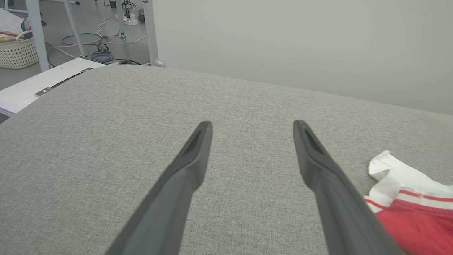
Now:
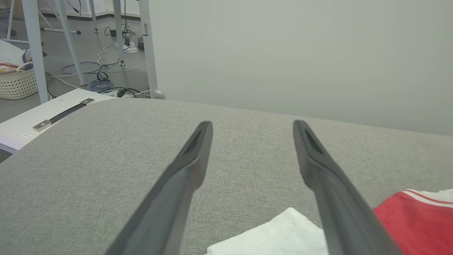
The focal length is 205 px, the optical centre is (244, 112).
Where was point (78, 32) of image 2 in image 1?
[77, 3]
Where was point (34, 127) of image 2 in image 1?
[36, 94]
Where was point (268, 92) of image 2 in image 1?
[271, 65]
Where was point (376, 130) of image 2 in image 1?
[377, 105]
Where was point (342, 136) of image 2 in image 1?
[342, 107]
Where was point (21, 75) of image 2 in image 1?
[20, 44]
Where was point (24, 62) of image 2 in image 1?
[23, 31]
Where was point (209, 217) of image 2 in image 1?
[207, 173]
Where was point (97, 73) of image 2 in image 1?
[97, 44]
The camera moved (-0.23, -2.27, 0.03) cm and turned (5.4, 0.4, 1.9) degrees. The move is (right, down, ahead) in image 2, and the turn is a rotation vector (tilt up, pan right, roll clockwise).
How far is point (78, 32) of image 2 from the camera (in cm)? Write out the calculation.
In image 1: (77, 3)
Lens distortion: too large to triangulate
Depth ≈ 196.8 cm
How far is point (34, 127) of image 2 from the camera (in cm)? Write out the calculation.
In image 1: (36, 94)
Lens distortion: too large to triangulate
Depth ≈ 57.0 cm
